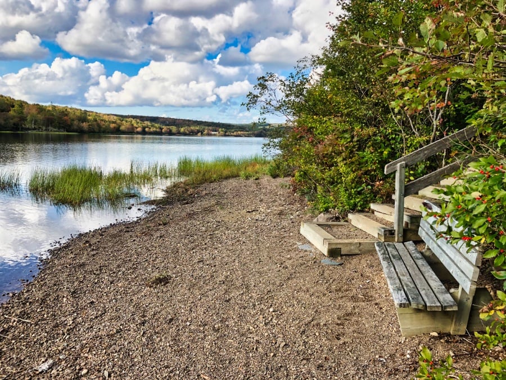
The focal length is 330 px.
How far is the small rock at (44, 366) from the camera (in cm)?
296.9
